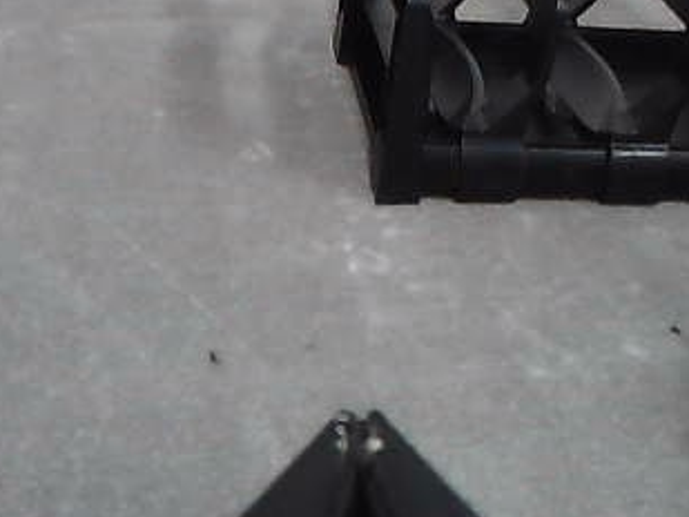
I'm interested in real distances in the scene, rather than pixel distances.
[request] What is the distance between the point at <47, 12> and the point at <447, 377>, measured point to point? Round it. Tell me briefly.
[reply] Around 26 cm.
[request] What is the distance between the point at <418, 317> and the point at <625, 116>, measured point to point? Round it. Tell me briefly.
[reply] Around 13 cm.
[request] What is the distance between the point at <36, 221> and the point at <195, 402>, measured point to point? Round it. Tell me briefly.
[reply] Around 9 cm.
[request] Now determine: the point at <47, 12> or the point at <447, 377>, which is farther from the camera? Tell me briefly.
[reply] The point at <47, 12>.
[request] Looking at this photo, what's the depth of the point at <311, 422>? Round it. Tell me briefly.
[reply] 27 cm from the camera.
